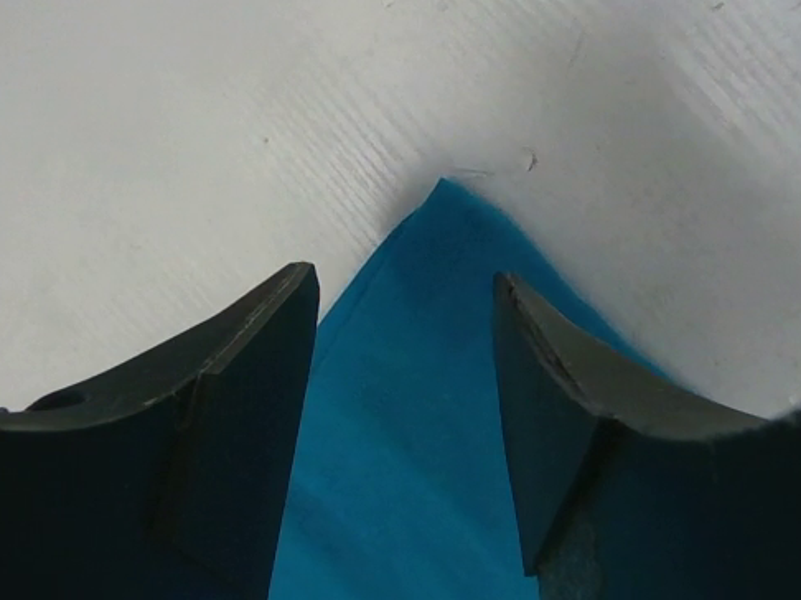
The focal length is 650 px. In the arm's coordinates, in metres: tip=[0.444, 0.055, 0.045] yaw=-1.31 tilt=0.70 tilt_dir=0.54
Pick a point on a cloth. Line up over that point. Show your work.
Cloth: pixel (399, 513)
Spot straight below the gripper: (431, 252)
Offset right in the image ≈ -0.011 m
Offset up in the image ≈ -0.086 m
Image right, in the arm's axes = (cos(yaw), sin(yaw)) = (cos(-1.31), sin(-1.31)) = (0.258, -0.966)
Image up, in the arm's axes = (-sin(yaw), cos(yaw)) = (0.966, 0.258)
Move = offset right × image right + offset up × image up = -0.011 × (0.258, -0.966) + (-0.086) × (0.966, 0.258) = (-0.086, -0.012) m
Target = tip + move = (0.444, 0.055) + (-0.086, -0.012) = (0.358, 0.043) m
Length of the move = √((-0.086)² + (-0.012)²) = 0.087 m
Already lined up (within 0.02 m)? 0.087 ≥ 0.02, so no
